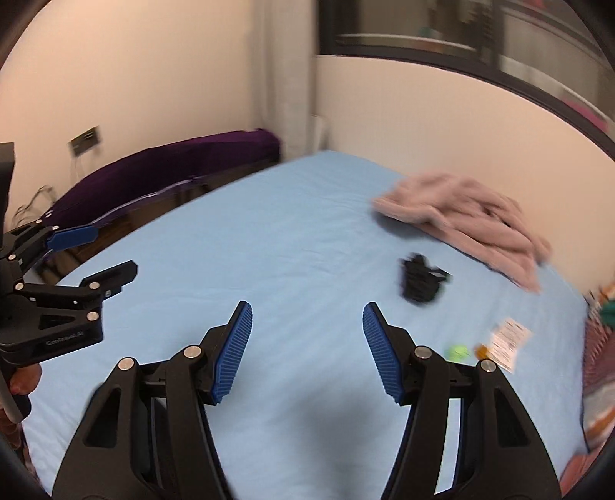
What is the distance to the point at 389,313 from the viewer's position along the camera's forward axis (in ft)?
1.48

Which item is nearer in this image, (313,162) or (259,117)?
(313,162)

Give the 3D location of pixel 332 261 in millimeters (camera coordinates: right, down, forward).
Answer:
(60, 32, 562)

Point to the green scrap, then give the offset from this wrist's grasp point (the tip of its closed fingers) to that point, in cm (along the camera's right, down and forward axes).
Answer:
(457, 350), offset (28.0, 15.6, 21.7)

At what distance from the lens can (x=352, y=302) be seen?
0.47 meters

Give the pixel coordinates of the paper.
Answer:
[507,340]

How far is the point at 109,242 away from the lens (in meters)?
0.85

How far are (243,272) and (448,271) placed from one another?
0.51 m

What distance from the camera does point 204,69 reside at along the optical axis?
0.89m

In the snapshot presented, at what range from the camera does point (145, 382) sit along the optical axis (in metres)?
0.06

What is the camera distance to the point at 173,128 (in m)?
0.96

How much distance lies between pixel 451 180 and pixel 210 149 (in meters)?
0.93

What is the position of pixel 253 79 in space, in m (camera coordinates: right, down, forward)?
(-0.304, -0.940, 1.054)

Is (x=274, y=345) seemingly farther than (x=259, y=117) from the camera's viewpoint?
No

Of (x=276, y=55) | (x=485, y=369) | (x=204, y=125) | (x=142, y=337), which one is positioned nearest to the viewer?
(x=485, y=369)

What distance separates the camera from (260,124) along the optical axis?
1.22m

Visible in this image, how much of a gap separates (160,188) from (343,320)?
884mm

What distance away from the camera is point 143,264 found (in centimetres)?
56.0

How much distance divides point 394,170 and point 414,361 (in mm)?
1004
